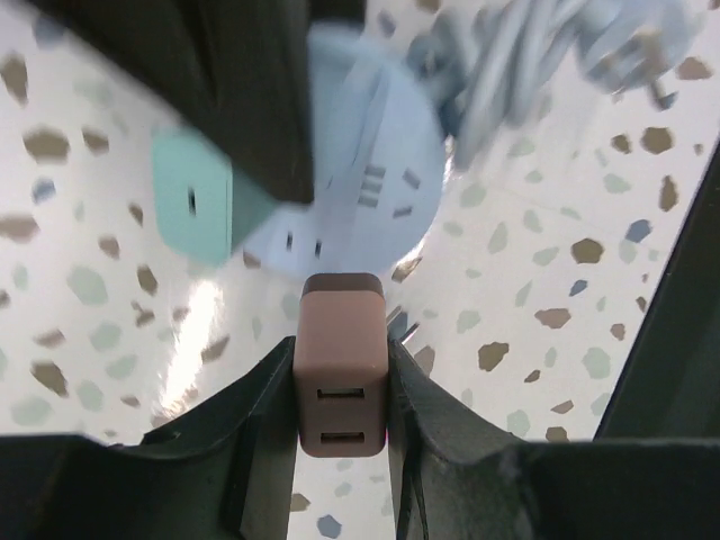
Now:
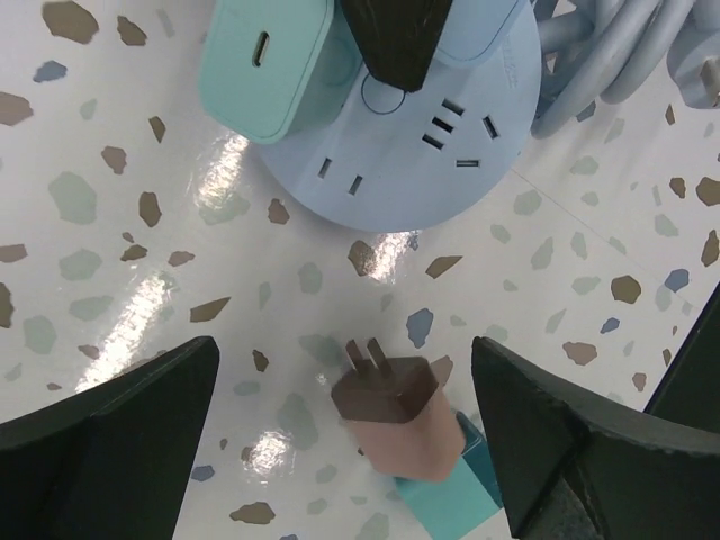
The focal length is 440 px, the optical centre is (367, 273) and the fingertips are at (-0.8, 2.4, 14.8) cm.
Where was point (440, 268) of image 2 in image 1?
[404, 272]
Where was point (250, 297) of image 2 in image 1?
[246, 332]
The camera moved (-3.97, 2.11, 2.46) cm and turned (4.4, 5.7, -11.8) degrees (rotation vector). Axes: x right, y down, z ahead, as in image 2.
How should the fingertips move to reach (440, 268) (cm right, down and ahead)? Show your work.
Same point in image 1: (404, 272)
Lens distortion: small
With the camera's turn undone = (404, 272) rotated by (-4.4, -5.7, 11.8) degrees = (356, 309)
Parallax in x = 356 − 440 = -84 px
Pixels from centre = 356 − 367 = -11 px
Depth = (focal length × move right − pixels from centre × move ahead) ÷ parallax = (440 × (-3.97) − (-11) × 2.46) ÷ (-84) = (-1746.8 − (-27.06)) ÷ (-84) = -1719.74 ÷ (-84) = 20.5 cm
Right of the camera = (x − centre x) × depth ÷ focal length = (440 − 367) × 20.5 ÷ 440 = 3.4 cm
Down from the camera = (y − centre y) × depth ÷ focal length = (268 − 273) × 20.5 ÷ 440 = -0.2 cm
Offset = (right, down, depth) − fingertips = (3.4, -0.2, 20.5) − (-0.8, 2.4, 14.8) = (4.2, -2.6, 5.7) cm
Between the fingers? no
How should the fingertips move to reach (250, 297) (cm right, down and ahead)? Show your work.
Same point in image 1: (246, 332)
Lens distortion: small
With the camera's turn undone = (246, 332) rotated by (-4.4, -5.7, 11.8) degrees = (182, 337)
Parallax in x = 182 − 250 = -68 px
Pixels from centre = 182 − 367 = -185 px
Depth = (focal length × move right − pixels from centre × move ahead) ÷ parallax = (440 × (-3.97) − (-185) × 2.46) ÷ (-68) = (-1746.8 − (-455.1)) ÷ (-68) = -1291.7 ÷ (-68) = 19.0 cm
Right of the camera = (x − centre x) × depth ÷ focal length = (250 − 367) × 19.0 ÷ 440 = -5.1 cm
Down from the camera = (y − centre y) × depth ÷ focal length = (297 − 273) × 19.0 ÷ 440 = 1.0 cm
Offset = (right, down, depth) − fingertips = (-5.1, 1.0, 19.0) − (-0.8, 2.4, 14.8) = (-4.3, -1.4, 4.2) cm
Between the fingers? no
